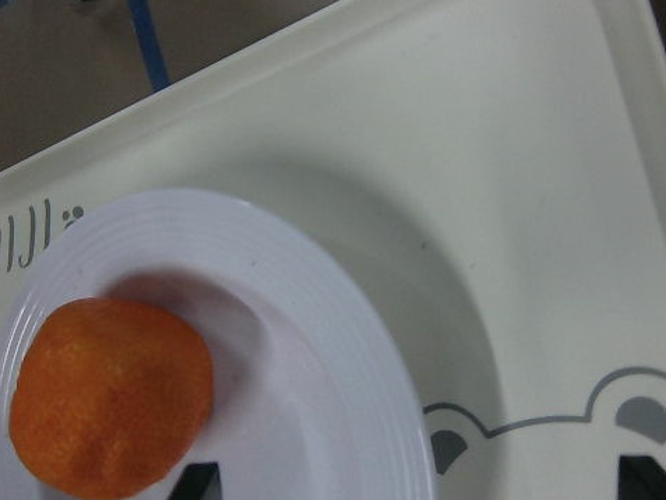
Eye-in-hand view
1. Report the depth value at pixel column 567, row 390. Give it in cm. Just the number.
21.6
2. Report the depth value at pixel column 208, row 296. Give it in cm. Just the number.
26.8
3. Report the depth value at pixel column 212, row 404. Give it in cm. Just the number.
28.6
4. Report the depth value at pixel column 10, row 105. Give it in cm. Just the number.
35.4
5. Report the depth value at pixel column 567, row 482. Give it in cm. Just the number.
21.7
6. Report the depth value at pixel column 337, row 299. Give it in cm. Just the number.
23.2
